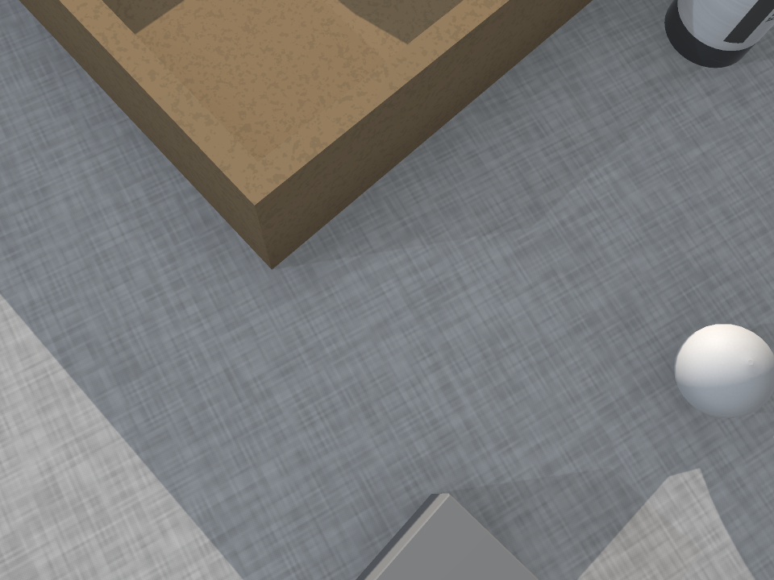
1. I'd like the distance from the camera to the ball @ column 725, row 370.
Approximately 28.6 cm.
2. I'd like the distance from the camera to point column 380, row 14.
Approximately 36.0 cm.
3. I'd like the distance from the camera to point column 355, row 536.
Approximately 29.4 cm.
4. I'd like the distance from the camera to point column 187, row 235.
Approximately 32.4 cm.
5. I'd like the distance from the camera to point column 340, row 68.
Approximately 35.0 cm.
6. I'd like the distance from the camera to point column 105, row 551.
Approximately 28.6 cm.
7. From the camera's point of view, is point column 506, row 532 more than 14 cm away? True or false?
true
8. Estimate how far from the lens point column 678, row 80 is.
About 36.6 cm from the camera.
